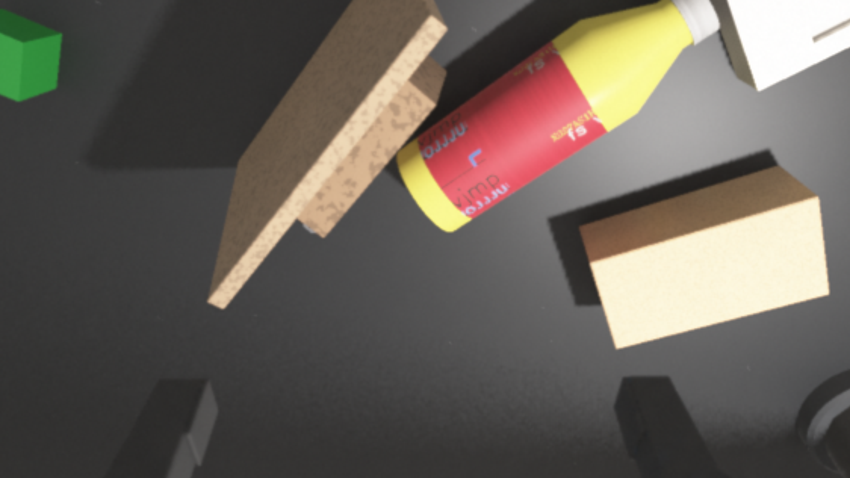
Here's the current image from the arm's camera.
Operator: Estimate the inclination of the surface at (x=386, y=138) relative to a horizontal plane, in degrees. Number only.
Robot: 0
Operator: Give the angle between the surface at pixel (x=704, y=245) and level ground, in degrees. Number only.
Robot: 0
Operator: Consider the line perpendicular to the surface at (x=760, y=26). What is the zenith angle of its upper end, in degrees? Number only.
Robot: 0
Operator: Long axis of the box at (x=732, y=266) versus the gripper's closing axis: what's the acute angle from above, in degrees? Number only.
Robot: 22
